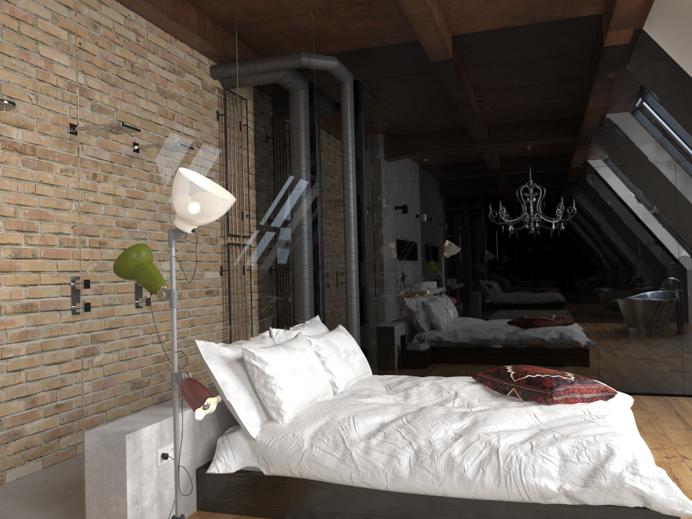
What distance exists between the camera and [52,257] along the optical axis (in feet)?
12.2

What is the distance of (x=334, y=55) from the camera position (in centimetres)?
611

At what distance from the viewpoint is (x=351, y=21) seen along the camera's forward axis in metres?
5.35

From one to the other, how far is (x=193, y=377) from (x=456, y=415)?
4.65 ft

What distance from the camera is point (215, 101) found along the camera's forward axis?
3585 mm

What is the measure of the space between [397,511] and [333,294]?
11.8 feet

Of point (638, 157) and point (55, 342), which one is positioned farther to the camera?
point (638, 157)

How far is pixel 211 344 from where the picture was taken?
3.02m

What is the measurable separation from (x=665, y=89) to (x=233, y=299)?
4.11 metres

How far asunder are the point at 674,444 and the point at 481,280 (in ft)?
7.40

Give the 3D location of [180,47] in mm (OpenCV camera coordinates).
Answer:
(-898, -1151, 3256)

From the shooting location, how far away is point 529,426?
283 centimetres

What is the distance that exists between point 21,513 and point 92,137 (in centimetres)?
186

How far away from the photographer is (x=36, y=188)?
362cm

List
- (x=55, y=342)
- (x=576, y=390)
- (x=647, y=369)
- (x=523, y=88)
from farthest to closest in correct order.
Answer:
(x=523, y=88)
(x=647, y=369)
(x=55, y=342)
(x=576, y=390)

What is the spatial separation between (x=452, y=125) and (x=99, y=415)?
167 inches

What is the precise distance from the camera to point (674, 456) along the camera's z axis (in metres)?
3.50

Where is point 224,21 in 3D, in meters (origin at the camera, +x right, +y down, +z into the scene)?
(-0.75, -1.48, 3.73)

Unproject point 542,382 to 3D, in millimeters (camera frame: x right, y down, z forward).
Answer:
(1068, 669, 3250)

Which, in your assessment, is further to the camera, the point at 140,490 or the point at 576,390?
the point at 576,390

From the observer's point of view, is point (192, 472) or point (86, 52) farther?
point (192, 472)

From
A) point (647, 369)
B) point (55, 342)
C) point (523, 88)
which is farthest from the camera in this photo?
point (523, 88)

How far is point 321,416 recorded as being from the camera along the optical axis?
2.94 m
